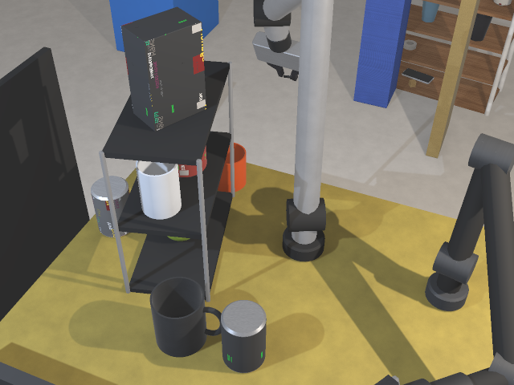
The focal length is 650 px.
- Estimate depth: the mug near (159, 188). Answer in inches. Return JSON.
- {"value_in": 42.4}
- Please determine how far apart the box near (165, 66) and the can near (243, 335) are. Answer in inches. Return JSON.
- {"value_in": 17.1}
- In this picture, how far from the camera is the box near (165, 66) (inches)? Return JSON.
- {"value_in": 38.8}
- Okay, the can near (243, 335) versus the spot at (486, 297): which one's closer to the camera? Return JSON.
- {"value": "can near (243, 335)"}
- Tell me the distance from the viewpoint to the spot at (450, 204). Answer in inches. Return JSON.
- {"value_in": 95.3}
